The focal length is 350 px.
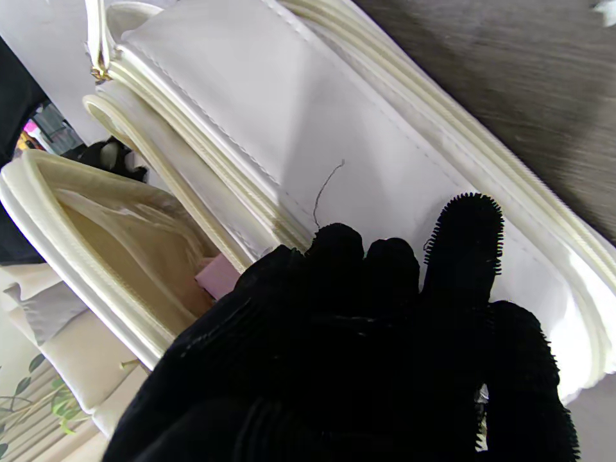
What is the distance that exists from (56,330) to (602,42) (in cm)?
74.3

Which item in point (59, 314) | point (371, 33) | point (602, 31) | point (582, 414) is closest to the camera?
point (602, 31)

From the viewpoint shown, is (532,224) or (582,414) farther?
(582,414)

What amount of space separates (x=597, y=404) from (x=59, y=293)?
2.445 ft

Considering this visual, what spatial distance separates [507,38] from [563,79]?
22mm

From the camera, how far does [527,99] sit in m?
0.12

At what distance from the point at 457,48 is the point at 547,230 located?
0.249 feet

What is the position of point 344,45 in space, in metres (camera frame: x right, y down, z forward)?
(0.014, -0.069, 0.133)

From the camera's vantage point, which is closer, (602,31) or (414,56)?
(602,31)

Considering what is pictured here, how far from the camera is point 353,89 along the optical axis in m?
0.13

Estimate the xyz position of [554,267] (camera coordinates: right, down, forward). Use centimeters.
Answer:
(9.4, 1.4, 12.8)

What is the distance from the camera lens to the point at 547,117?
121mm

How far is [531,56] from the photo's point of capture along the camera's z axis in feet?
0.37

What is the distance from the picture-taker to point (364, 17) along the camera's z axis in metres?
0.13

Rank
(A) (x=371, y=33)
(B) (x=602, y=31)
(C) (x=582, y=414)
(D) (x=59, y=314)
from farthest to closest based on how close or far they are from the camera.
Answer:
(D) (x=59, y=314), (C) (x=582, y=414), (A) (x=371, y=33), (B) (x=602, y=31)

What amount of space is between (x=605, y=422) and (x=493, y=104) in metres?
0.21

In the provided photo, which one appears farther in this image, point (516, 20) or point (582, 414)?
point (582, 414)

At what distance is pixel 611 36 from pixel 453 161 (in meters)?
0.05

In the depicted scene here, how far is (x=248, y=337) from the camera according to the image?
84 mm

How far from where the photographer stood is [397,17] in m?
0.14

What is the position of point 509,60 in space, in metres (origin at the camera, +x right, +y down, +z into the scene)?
(0.069, -0.058, 0.118)

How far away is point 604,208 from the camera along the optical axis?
0.12 m

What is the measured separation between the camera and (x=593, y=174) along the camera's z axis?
0.396 ft
